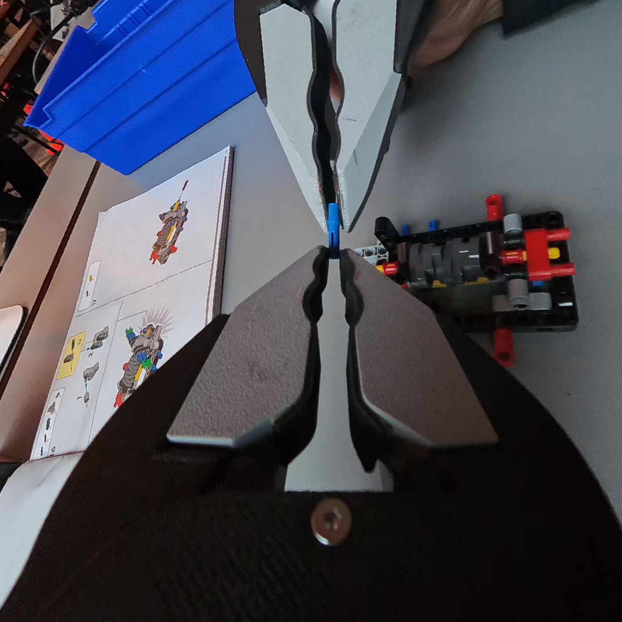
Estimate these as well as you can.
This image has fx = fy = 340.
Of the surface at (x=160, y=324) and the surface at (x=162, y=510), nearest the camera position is the surface at (x=162, y=510).
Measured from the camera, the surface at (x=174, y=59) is 0.31 m away.
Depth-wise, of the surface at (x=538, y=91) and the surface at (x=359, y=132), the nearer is the surface at (x=359, y=132).
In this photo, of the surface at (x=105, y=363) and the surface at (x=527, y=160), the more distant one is the surface at (x=105, y=363).
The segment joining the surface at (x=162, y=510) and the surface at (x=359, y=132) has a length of 0.13 m.
